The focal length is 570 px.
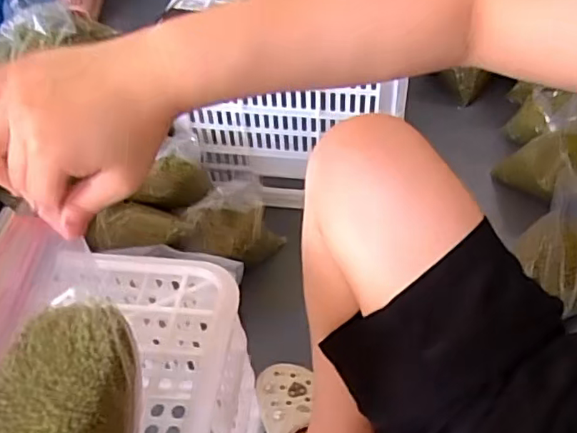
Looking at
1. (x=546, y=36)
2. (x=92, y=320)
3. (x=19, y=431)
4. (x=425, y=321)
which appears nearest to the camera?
(x=546, y=36)

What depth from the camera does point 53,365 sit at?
0.40m

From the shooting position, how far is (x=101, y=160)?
339 mm

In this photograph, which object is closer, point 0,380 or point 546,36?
point 546,36

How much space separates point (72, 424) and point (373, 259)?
0.952 ft

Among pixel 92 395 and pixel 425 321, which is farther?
pixel 425 321

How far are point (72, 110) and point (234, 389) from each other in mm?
384

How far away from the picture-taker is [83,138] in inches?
13.13

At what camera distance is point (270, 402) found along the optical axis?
774mm

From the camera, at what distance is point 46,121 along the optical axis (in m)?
0.33

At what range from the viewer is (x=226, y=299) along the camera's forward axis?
1.948 feet

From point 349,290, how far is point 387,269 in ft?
0.14

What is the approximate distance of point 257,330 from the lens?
96.6 cm

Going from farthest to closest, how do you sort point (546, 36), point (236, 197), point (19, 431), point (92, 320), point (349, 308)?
point (236, 197), point (349, 308), point (92, 320), point (19, 431), point (546, 36)

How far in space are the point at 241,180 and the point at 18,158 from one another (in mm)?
735

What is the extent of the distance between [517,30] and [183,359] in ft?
1.32

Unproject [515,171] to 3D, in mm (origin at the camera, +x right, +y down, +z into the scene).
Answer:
(434, -85, 1042)

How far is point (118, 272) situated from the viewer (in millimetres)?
618

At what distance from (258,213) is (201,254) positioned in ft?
0.53

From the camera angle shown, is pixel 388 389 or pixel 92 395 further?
pixel 388 389

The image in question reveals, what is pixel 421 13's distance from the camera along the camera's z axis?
1.130ft

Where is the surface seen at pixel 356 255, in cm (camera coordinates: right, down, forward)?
(6.8, 3.8, 54.6)

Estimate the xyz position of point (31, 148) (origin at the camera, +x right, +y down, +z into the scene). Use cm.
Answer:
(-14.1, -3.8, 33.4)
